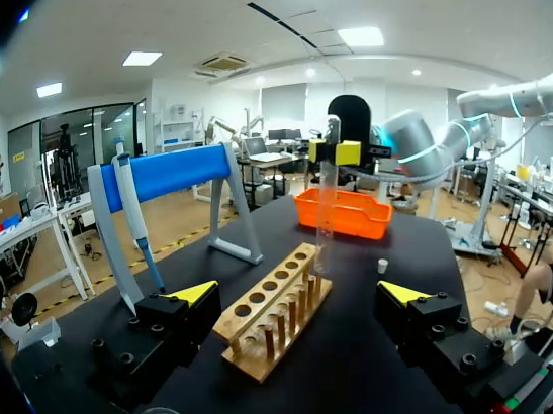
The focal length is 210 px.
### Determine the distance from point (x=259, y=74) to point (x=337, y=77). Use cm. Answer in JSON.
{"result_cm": 186.6}

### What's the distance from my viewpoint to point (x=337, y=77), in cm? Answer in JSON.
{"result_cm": 436.7}

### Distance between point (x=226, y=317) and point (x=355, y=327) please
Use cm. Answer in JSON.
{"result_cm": 20.6}

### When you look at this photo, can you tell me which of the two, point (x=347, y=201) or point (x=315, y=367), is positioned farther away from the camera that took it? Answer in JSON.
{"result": "point (x=347, y=201)"}

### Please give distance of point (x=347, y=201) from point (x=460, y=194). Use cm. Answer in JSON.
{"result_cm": 462.6}

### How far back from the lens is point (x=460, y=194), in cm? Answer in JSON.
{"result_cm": 341.1}

